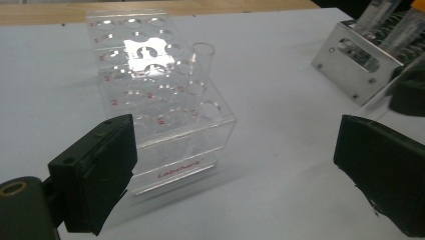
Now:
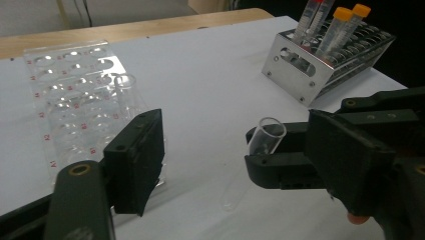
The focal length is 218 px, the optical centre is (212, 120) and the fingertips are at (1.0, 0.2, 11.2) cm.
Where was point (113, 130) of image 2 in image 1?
[178, 103]
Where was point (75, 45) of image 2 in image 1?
[135, 12]
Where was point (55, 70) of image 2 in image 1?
[116, 35]
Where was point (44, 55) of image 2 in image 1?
[105, 19]
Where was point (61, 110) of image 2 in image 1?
[125, 76]
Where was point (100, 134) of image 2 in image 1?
[166, 105]
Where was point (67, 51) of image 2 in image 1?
[127, 17]
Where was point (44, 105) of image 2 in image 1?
[109, 69]
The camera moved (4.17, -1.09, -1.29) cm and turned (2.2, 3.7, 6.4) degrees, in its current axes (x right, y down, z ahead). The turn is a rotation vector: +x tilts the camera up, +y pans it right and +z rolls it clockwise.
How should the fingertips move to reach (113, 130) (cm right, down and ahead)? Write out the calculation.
In image 1: (178, 103)
Lens distortion: small
Without the rotation = (178, 103) rotated by (-2.2, -3.7, -6.4) degrees = (162, 116)
Shift in x = 162 - 113 = 49 px
Pixels from centre = 162 - 212 = -50 px
Depth = (focal length * move right - pixels from centre * move ahead) / shift = (218 * 4.17 - (-50) * (-1.29)) / 49 = (909.06 - 64.5) / 49 = 844.56 / 49 = 17.2 cm
Right of the camera = (x - centre x) * depth / focal length = (113 - 212) * 17.2 / 218 = -7.8 cm
Down from the camera = (y - centre y) * depth / focal length = (130 - 120) * 17.2 / 218 = 0.8 cm
Offset = (right, down, depth) - fingertips = (-7.8, 0.8, 17.2) - (1.0, 0.2, 11.2) = (-8.8, 0.6, 6.0) cm
Is that point where the fingertips would close? no
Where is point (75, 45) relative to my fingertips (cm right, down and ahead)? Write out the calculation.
In image 1: (135, 12)
Lens distortion: small
Without the rotation = (135, 12) rotated by (-2.2, -3.7, -6.4) degrees = (109, 30)
Shift in x = 109 - 75 = 34 px
Pixels from centre = 109 - 212 = -103 px
Depth = (focal length * move right - pixels from centre * move ahead) / shift = (218 * 4.17 - (-103) * (-1.29)) / 34 = (909.06 - 132.87) / 34 = 776.19 / 34 = 22.8 cm
Right of the camera = (x - centre x) * depth / focal length = (75 - 212) * 22.8 / 218 = -14.3 cm
Down from the camera = (y - centre y) * depth / focal length = (45 - 120) * 22.8 / 218 = -7.8 cm
Offset = (right, down, depth) - fingertips = (-14.3, -7.8, 22.8) - (1.0, 0.2, 11.2) = (-15.3, -8.0, 11.6) cm
Is that point where the fingertips would close? no
